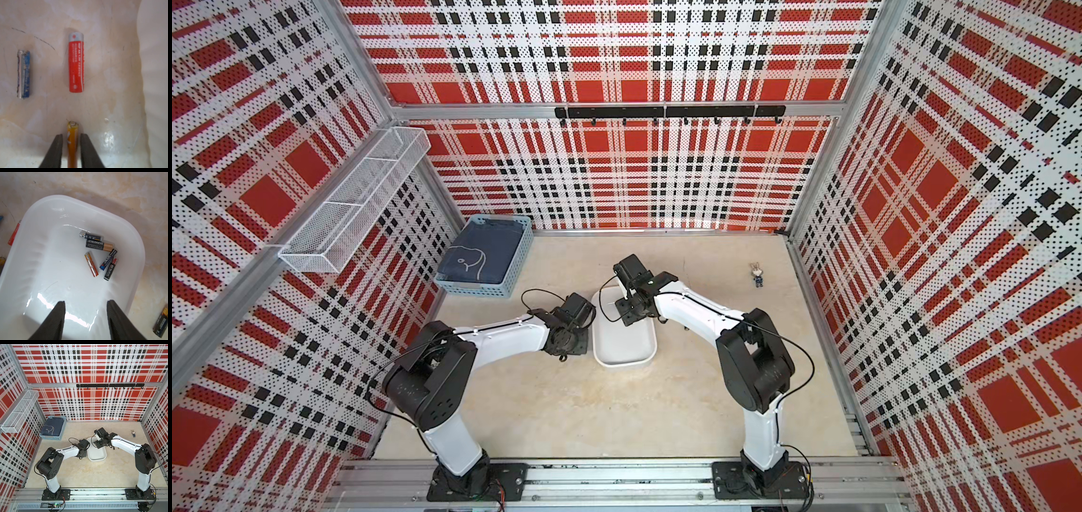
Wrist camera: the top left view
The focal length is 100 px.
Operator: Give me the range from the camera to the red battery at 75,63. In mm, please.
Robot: ~82 millimetres.
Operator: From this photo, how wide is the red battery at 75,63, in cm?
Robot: ~1.3 centimetres.
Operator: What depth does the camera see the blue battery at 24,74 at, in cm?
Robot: ~8.8 centimetres.
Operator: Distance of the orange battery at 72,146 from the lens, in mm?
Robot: ~93 millimetres.
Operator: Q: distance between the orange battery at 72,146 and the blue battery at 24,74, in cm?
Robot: ~7.8 centimetres.
